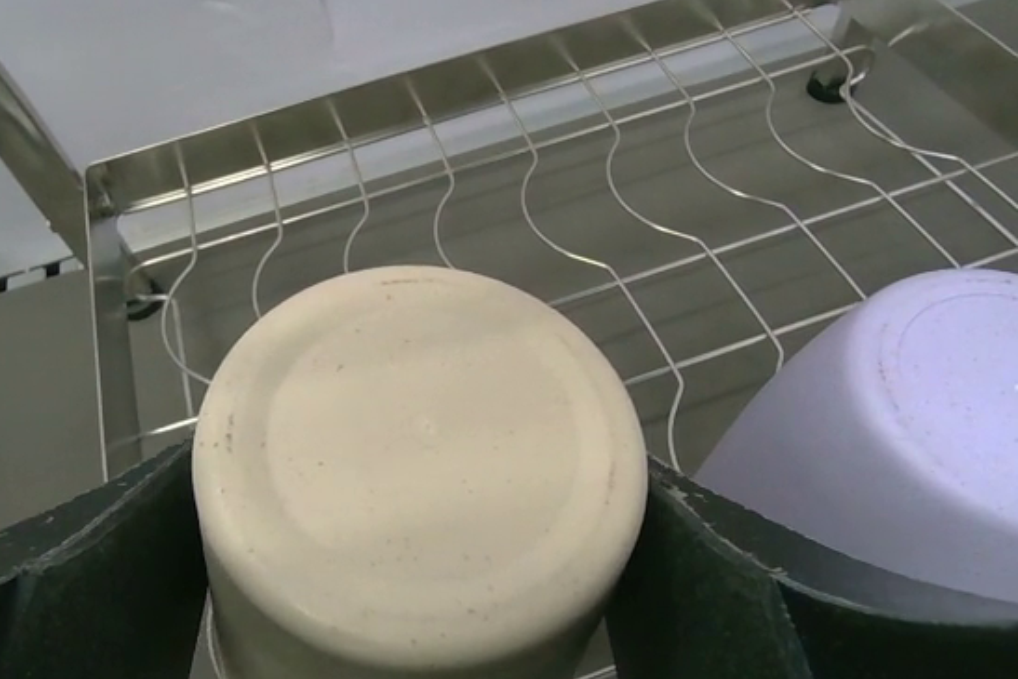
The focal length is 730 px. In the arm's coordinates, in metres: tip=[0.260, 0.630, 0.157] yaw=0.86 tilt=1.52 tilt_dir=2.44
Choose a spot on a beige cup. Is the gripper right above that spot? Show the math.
Beige cup: pixel (419, 386)
Going straight down, the gripper lands at: (404, 443)
Offset right in the picture ≈ 0.006 m
Offset up in the picture ≈ -0.015 m (as if seen from straight overhead; perspective puts the point's pixel above the landing spot)
Picture right, in the arm's axes = (cos(yaw), sin(yaw)) = (cos(0.86), sin(0.86)) = (0.652, 0.758)
Picture up, in the arm's axes = (-sin(yaw), cos(yaw)) = (-0.758, 0.652)
Move = offset right × picture right + offset up × picture up = 0.006 × (0.652, 0.758) + (-0.015) × (-0.758, 0.652) = (0.015, -0.005) m
Target = tip + move = (0.260, 0.630) + (0.015, -0.005) = (0.275, 0.625) m
Distance to move = √(0.015² + (-0.005)²) = 0.016 m
Lined up (within 0.02 m)? 0.016 < 0.02, so yes
